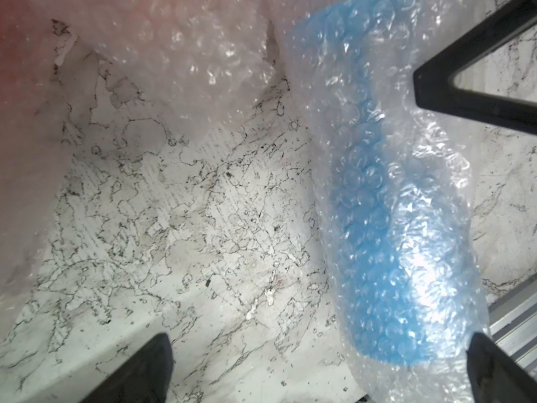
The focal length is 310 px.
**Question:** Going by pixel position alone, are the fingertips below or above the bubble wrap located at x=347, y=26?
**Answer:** Below.

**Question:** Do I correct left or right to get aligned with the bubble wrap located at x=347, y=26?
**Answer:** Right.

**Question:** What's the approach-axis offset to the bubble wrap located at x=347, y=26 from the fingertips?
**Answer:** Around 8.5cm.

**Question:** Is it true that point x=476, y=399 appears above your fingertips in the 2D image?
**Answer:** No.

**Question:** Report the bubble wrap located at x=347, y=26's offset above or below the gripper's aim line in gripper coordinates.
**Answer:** Up: 8.1cm.

